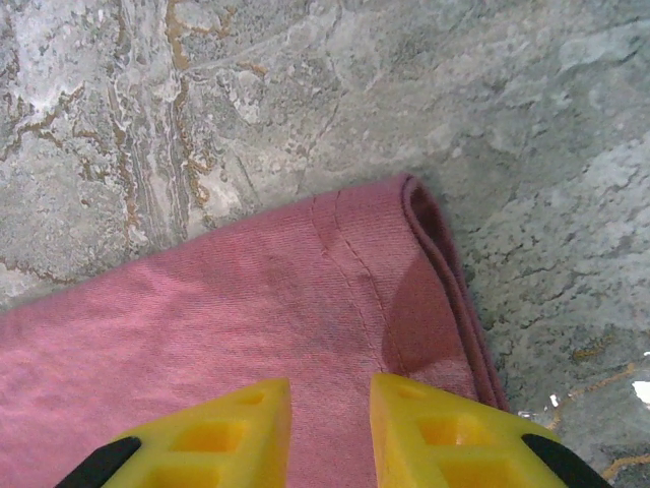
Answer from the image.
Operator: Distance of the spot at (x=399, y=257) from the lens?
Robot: 79 millimeters
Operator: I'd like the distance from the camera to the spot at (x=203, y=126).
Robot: 105 millimeters
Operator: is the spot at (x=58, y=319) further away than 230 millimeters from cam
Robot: no
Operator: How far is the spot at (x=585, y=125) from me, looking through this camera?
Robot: 72 millimeters
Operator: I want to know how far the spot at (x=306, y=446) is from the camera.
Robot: 116 millimeters
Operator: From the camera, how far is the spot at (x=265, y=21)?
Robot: 91 millimeters
